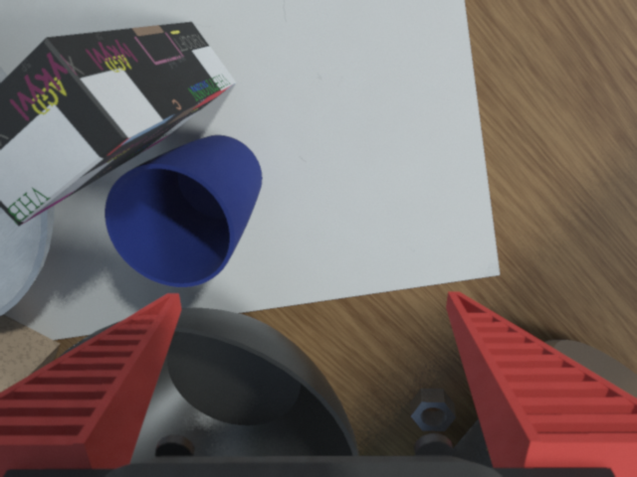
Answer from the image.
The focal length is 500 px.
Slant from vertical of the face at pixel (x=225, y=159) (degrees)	5 degrees
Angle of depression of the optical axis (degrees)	63 degrees
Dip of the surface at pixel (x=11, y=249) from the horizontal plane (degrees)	39 degrees
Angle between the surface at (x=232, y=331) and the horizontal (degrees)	77 degrees
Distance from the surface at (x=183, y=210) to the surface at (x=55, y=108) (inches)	4 in
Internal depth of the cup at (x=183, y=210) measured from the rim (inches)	2 in
